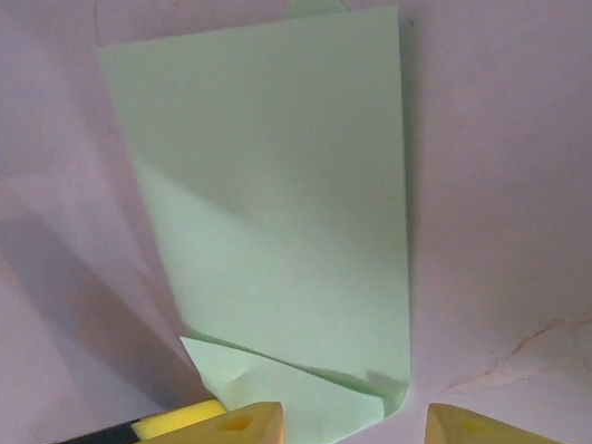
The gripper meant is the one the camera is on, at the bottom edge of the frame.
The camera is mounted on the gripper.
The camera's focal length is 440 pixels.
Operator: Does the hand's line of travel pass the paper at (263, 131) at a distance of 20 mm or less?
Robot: No.
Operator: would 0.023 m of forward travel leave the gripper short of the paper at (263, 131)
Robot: Yes.
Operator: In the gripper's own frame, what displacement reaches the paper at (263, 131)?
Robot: 26 mm to the left; 52 mm up; 57 mm forward.
